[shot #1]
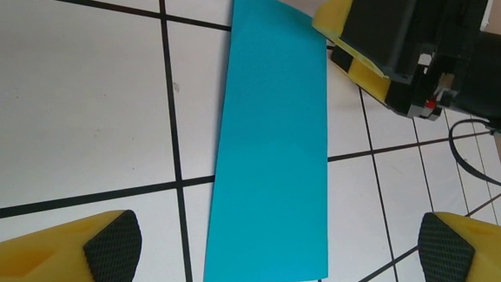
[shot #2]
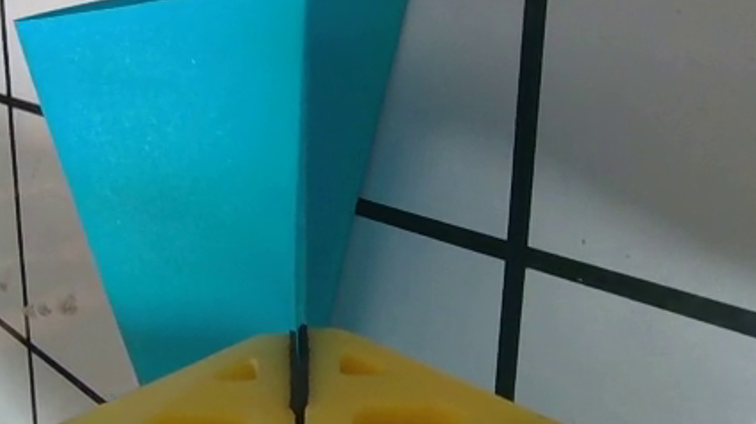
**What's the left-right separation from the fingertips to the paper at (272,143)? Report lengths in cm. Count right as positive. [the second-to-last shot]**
-0.4

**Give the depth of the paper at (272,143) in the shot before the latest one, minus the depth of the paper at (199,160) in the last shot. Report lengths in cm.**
11.9

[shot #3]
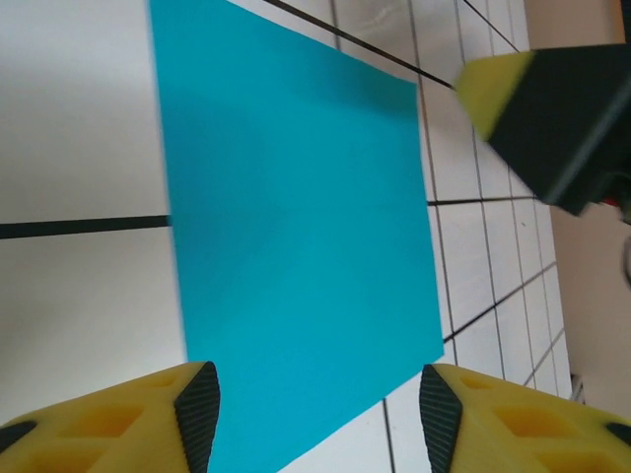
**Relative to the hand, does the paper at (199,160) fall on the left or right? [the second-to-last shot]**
left

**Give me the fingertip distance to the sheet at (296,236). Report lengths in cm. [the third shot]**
9.3

